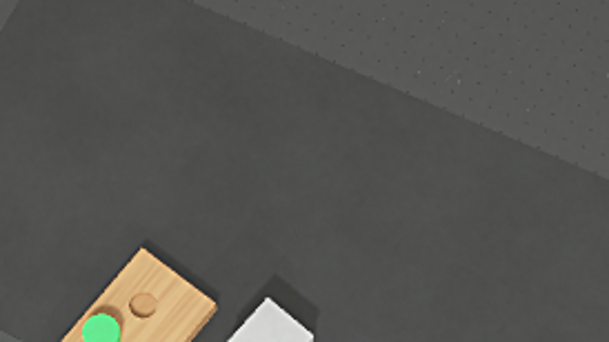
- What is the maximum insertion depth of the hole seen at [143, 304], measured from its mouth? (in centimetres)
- 0.7 cm
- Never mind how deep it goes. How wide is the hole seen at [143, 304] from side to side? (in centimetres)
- 1.7 cm
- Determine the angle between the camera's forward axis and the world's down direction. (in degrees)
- 23 deg
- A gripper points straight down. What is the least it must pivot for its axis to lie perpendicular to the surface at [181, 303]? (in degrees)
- 0 deg
